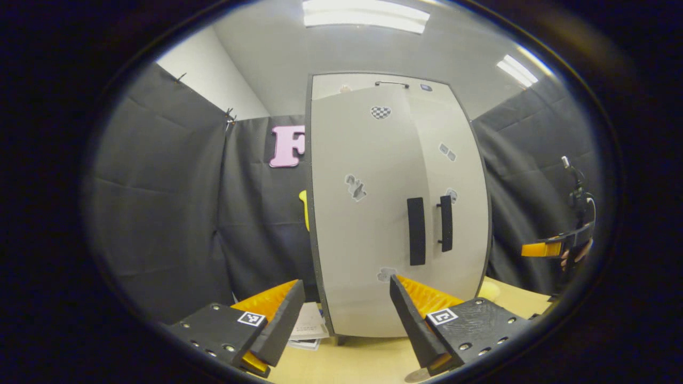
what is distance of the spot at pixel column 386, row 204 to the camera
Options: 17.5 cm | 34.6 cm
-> 34.6 cm
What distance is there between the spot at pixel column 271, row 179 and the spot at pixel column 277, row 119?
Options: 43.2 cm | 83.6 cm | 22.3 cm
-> 43.2 cm
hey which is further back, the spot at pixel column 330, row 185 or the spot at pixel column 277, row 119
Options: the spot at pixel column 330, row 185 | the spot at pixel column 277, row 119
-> the spot at pixel column 277, row 119
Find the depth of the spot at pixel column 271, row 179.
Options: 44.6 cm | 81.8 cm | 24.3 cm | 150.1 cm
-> 81.8 cm
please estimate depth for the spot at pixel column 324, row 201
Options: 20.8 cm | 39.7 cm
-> 39.7 cm
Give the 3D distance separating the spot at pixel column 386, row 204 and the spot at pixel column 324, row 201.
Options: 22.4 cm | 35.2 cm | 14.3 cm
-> 14.3 cm
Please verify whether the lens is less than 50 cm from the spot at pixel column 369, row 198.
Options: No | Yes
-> Yes
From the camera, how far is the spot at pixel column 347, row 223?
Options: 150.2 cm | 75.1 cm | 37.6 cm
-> 37.6 cm
